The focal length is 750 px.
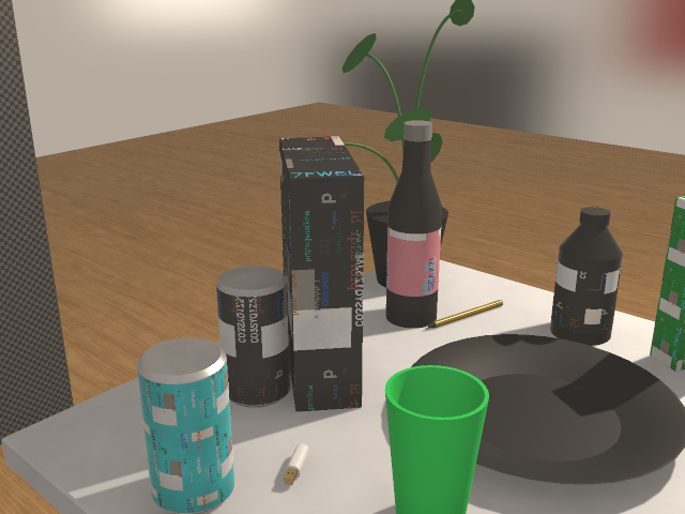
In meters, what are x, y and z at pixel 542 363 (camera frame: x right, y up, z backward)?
(0.203, -0.109, -0.771)

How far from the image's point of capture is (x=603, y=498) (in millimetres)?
591

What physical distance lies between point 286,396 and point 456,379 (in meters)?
0.22

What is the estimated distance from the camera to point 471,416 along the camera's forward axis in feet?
1.64

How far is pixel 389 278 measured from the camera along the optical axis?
2.831 ft

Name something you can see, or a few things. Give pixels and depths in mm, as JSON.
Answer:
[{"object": "plug", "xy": [295, 464], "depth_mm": 609}, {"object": "plate", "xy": [567, 409], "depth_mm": 701}, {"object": "bottle", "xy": [587, 281], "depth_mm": 801}]

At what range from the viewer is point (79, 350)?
2402mm

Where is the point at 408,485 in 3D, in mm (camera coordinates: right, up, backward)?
(46, -162, -531)

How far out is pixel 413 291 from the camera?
848mm

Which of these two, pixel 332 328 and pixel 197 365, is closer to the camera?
pixel 197 365

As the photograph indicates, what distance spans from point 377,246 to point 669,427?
41.4 cm

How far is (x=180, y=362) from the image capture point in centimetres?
54.2

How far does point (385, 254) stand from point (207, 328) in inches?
67.32

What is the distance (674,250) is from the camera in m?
0.75

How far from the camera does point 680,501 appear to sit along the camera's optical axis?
58.9 centimetres

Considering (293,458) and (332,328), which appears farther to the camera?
(332,328)

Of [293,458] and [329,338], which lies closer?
[293,458]

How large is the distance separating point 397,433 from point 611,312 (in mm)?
400
